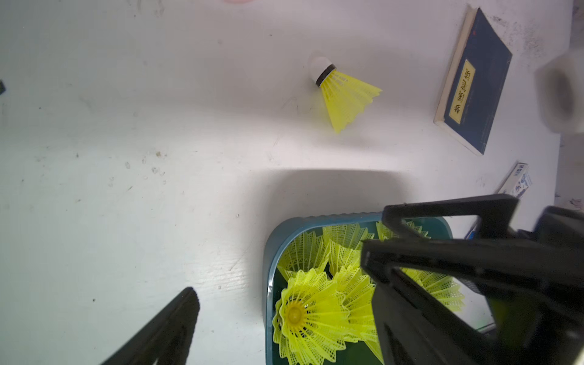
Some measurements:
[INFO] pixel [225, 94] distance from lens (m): 0.214
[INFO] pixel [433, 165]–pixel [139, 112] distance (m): 0.396
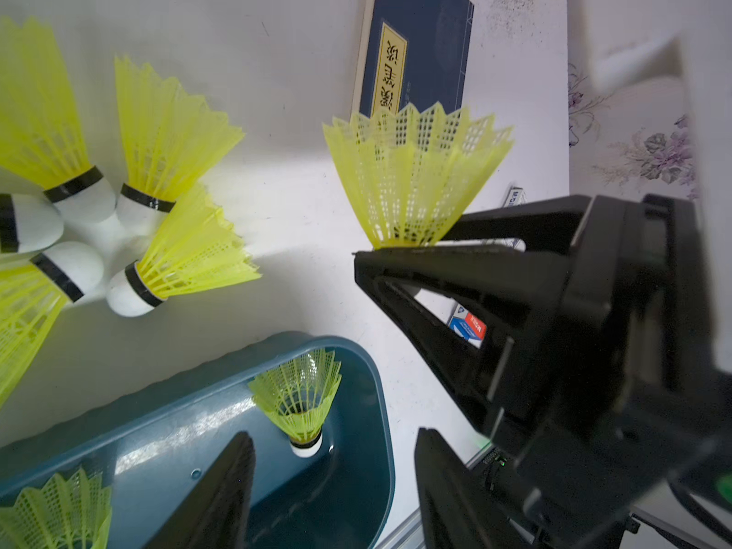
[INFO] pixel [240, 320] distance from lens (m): 0.214
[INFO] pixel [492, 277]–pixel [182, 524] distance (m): 0.097
